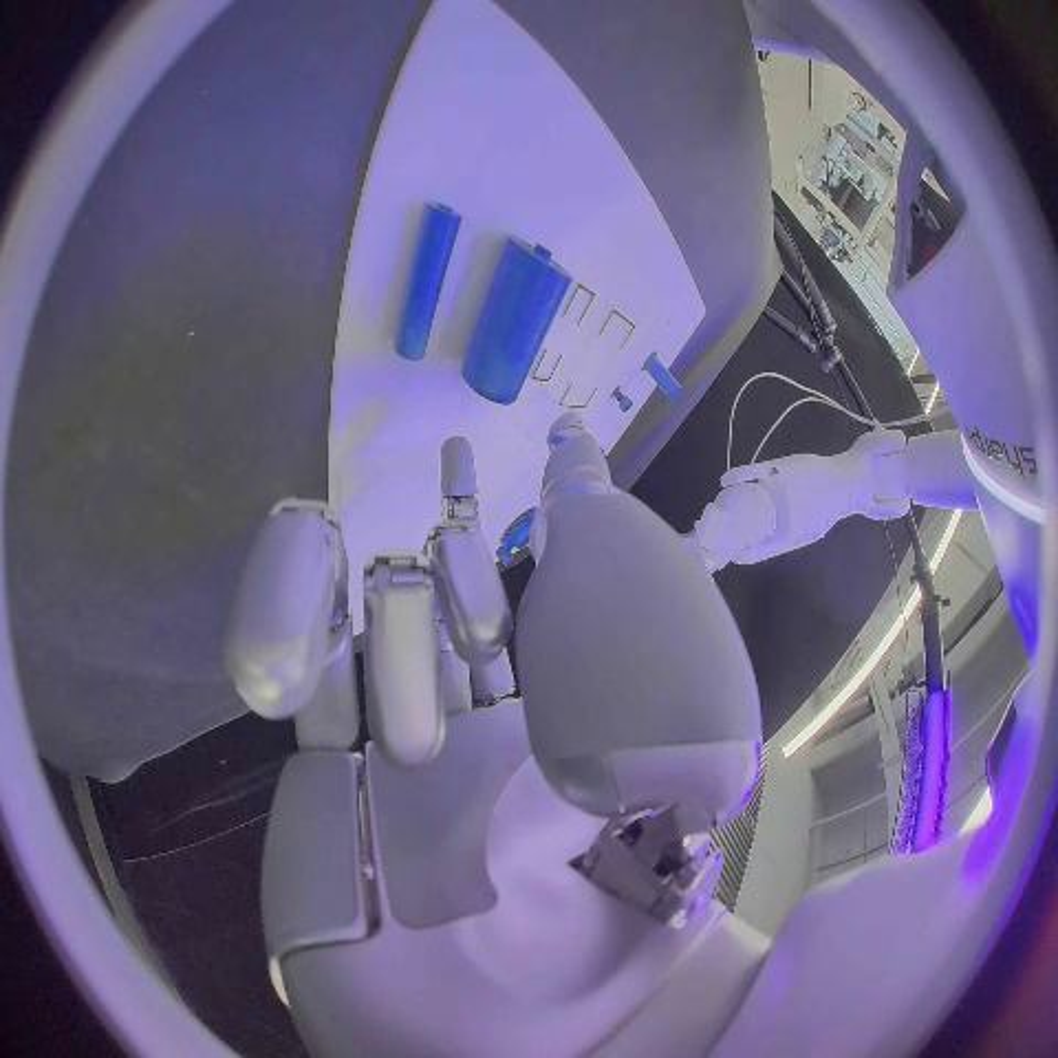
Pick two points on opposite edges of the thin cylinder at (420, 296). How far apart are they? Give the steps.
True size ~ 5.0 cm
Endpoints: (404, 358), (444, 209)
Size in pixels = sqrt((444 - 404)**2 + (358 - 209)**2) = 154 px
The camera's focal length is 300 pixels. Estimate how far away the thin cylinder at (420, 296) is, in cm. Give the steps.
Distance from the camera = focal length * true size / size in pixels = 300 * 5.0 / 154 = 9.7 cm
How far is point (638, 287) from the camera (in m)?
0.191
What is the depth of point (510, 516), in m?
0.358
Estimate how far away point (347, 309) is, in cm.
9.3
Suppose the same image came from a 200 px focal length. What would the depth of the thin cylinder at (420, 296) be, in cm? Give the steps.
Distance from the camera = focal length * true size / size in pixels = 200 * 5.0 / 154 = 6.5 cm
